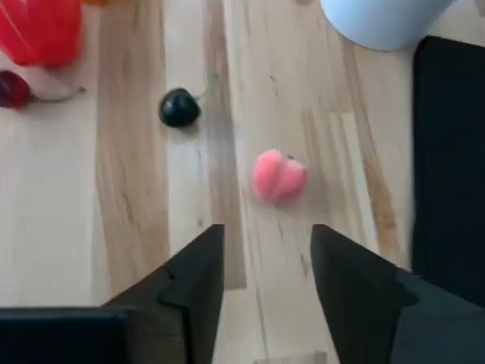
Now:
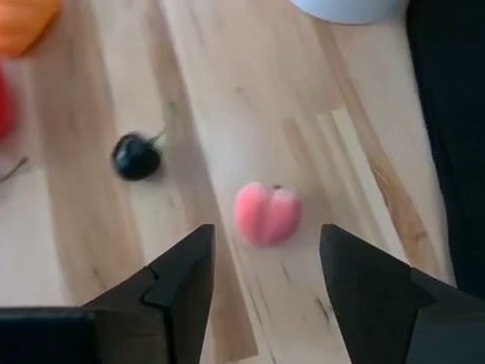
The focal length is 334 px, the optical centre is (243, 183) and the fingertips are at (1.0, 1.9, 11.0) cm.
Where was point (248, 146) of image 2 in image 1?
[270, 123]
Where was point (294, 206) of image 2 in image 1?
[302, 175]
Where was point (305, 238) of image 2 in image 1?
[303, 206]
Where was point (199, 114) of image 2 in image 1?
[235, 89]
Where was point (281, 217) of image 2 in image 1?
[289, 181]
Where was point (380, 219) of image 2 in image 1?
[363, 207]
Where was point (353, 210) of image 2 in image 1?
[344, 195]
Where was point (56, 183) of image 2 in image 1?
[104, 115]
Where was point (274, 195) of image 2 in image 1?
[288, 163]
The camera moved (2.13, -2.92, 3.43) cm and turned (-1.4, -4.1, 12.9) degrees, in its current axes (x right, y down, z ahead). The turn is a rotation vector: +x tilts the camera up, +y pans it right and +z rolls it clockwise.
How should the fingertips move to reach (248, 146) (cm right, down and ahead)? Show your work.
Match in image 1: (270, 123)
Lens distortion: small
With the camera's turn undone = (270, 123) rotated by (1.4, 4.1, -12.9) degrees = (279, 107)
Disparity in y = 107 − 146 = -39 px
Pixels from centre = 107 − 183 = -76 px
Depth = (focal length × move down − pixels from centre × move ahead) / disparity = (334 × (-2.92) − (-76) × 3.43) / (-39) = (-975.28 − (-260.68)) / (-39) = -714.6 / (-39) = 18.3 cm
Right of the camera = (x − centre x) × depth / focal length = (248 − 243) × 18.3 / 334 = 0.3 cm
Down from the camera = (y − centre y) × depth / focal length = (146 − 183) × 18.3 / 334 = -2.0 cm
From the fingertips = (right, down, depth) − fingertips = (0.3, -2.0, 18.3) − (1.0, 1.9, 11.0) = (-0.7, -3.9, 7.3) cm
Between the fingers? no
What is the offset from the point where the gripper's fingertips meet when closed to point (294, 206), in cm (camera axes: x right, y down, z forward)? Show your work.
Match in image 1: (302, 175)
Lens distortion: small
With the camera's turn undone = (302, 175) rotated by (1.4, 4.1, -12.9) degrees = (323, 151)
Disparity in y = 151 − 206 = -55 px
Pixels from centre = 151 − 183 = -32 px
Depth = (focal length × move down − pixels from centre × move ahead) / disparity = (334 × (-2.92) − (-32) × 3.43) / (-55) = (-975.28 − (-109.76)) / (-55) = -865.52 / (-55) = 15.7 cm
Right of the camera = (x − centre x) × depth / focal length = (294 − 243) × 15.7 / 334 = 2.4 cm
Down from the camera = (y − centre y) × depth / focal length = (206 − 183) × 15.7 / 334 = 1.1 cm
From the fingertips = (right, down, depth) − fingertips = (2.4, 1.1, 15.7) − (1.0, 1.9, 11.0) = (1.4, -0.8, 4.7) cm
Between the fingers? no
